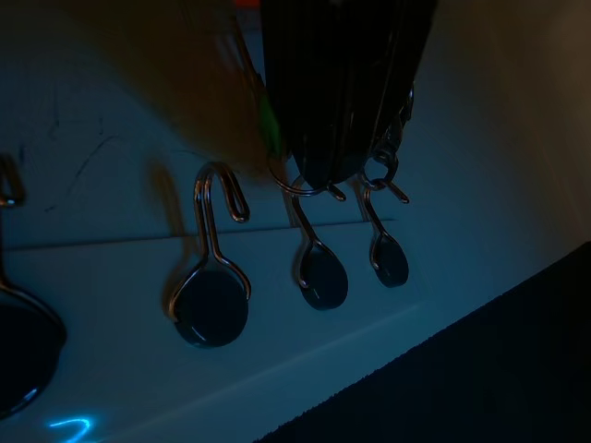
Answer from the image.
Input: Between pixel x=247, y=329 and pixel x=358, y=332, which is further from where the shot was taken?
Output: Pixel x=358, y=332
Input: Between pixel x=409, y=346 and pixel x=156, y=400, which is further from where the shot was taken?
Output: Pixel x=409, y=346
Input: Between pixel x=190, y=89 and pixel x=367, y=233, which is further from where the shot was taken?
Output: Pixel x=367, y=233
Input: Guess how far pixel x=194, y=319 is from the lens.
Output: ~0.080 meters
